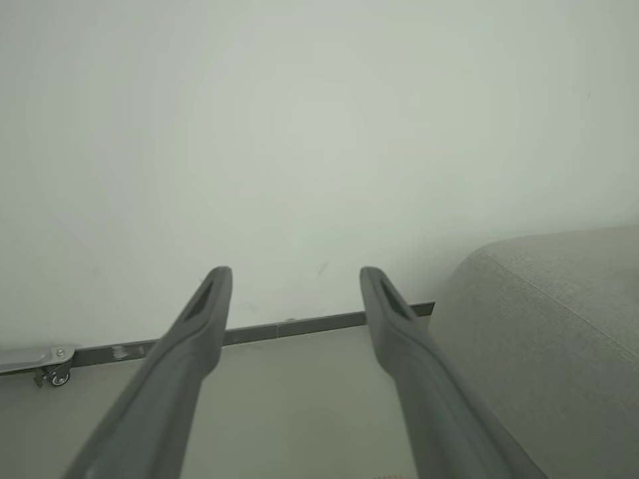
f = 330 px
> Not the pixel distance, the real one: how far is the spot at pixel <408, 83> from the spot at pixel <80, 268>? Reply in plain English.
As the crow flies, the spot at pixel <408, 83> to the spot at pixel <80, 268> is 73.2 cm.
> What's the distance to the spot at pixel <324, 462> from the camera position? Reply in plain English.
The camera sees the spot at pixel <324, 462> at a depth of 58.8 cm.
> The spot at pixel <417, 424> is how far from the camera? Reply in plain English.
The camera's distance to the spot at pixel <417, 424> comes out to 6.9 cm.
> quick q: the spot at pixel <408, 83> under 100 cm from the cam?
Yes
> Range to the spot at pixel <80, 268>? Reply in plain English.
The distance between the lens and the spot at pixel <80, 268> is 60.7 cm.
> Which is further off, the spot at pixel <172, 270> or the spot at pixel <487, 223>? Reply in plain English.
Of the spot at pixel <172, 270> and the spot at pixel <487, 223>, the one farther from the camera is the spot at pixel <487, 223>.
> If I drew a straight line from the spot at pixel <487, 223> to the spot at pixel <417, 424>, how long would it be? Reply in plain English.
Going straight from the spot at pixel <487, 223> to the spot at pixel <417, 424> covers 90.7 cm.
